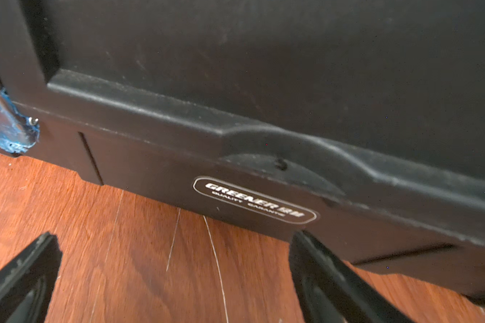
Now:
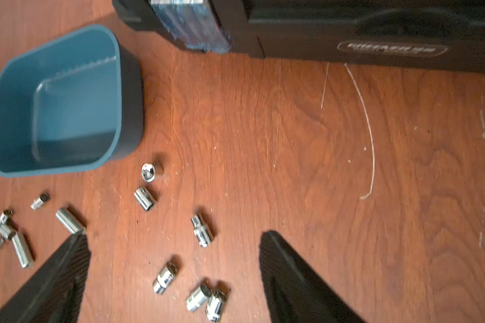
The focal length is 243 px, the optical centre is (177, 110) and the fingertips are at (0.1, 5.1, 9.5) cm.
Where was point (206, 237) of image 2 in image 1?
out of view
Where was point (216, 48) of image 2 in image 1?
[7, 139]
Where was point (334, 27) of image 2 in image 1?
[188, 134]
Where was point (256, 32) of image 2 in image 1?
[73, 120]
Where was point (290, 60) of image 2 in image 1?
[137, 194]
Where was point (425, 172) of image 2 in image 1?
out of view
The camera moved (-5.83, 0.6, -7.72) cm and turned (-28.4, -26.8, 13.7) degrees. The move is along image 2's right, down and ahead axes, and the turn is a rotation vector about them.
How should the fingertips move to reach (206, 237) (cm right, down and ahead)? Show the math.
Same point in image 1: out of view, so can't triangulate
Depth ≈ 25.7 cm
Right of the camera ≈ 3.1 cm
Down from the camera ≈ 12.5 cm
Offset = (right, down, depth) - fingertips = (3.1, 12.5, 25.7) - (0.1, 5.1, 9.5) = (3.0, 7.4, 16.2) cm
Between the fingers? no
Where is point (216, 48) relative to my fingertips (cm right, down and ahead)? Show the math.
Same point in image 1: (7, 139)
Lens distortion: small
Corrected for the turn = (7, 139) rotated by (28.4, 26.8, -13.7) degrees = (136, 41)
Disparity in x = 136 - 216 = -80 px
Pixels from centre = 136 - 177 = -41 px
Depth = (focal length · move right - pixels from centre · move ahead) / disparity = (243 · (-5.83) - (-41) · (-7.72)) / (-80) = (-1416.69 - 316.52) / (-80) = -1733.21 / (-80) = 21.7 cm
Right of the camera ≈ 3.5 cm
Down from the camera ≈ -5.2 cm
Offset = (right, down, depth) - fingertips = (3.5, -5.2, 21.7) - (0.1, 5.1, 9.5) = (3.4, -10.3, 12.2) cm
Between the fingers? no
